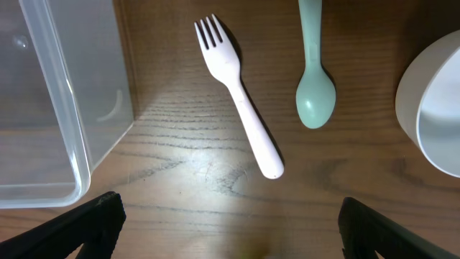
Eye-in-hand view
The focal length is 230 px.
(1) From the camera's view, can you rule out the fork located at [219, 54] being to the right of the spoon located at [315, 96]?
A. no
B. yes
Solution: B
(2) If a divider is placed between the spoon located at [315, 96] and the fork located at [219, 54], on which side of it in the image does the spoon located at [315, 96] end up, left or right?
A. left
B. right
Solution: B
